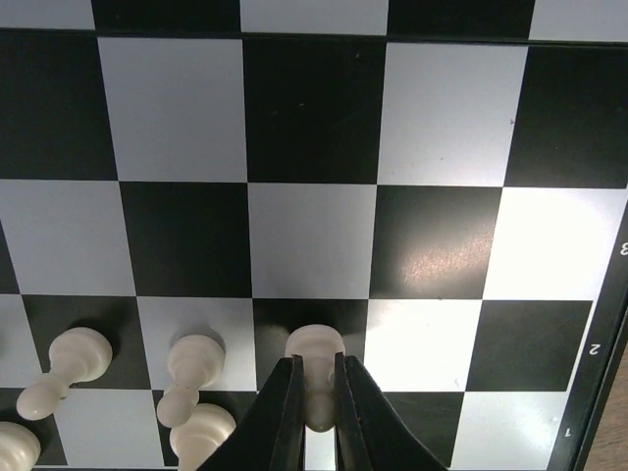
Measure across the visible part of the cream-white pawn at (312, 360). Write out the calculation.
True size ≈ 2.5 cm
Edges: (305, 418), (318, 324)
Size in pixels = √((318 - 305)² + (418 - 324)²) = 95 px
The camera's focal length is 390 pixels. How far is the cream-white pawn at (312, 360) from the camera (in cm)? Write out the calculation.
Depth = focal length × true size / size in pixels = 390 × 2.5 / 95 = 10.3 cm
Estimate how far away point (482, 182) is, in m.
0.094
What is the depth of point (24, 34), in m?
0.083
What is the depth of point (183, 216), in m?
0.096
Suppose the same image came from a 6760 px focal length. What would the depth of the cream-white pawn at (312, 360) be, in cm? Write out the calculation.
Depth = focal length × true size / size in pixels = 6760 × 2.5 / 95 = 177.9 cm
